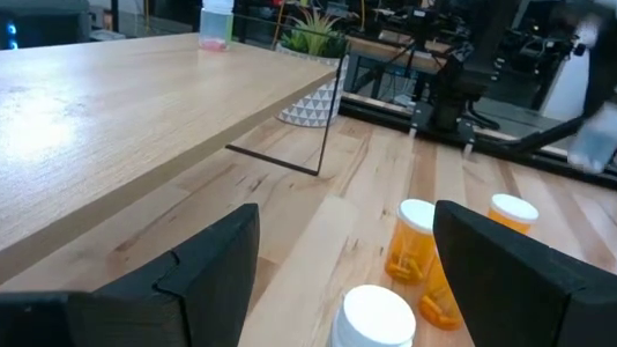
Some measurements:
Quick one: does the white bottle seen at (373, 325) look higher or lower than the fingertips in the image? The white bottle seen at (373, 325) is lower in the image.
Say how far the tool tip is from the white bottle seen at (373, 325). Measured at the fingertips, my distance to the white bottle seen at (373, 325) is 10.2 cm.
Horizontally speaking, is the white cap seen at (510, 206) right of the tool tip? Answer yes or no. Yes
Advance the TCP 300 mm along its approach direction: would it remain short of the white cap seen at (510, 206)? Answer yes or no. No
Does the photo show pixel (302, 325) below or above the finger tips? Pixel (302, 325) appears below the finger tips in the photo.
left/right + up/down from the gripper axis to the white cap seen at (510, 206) To center the white cap seen at (510, 206) on the tool axis, the gripper moves 18.9 cm to the right and 12.2 cm down.
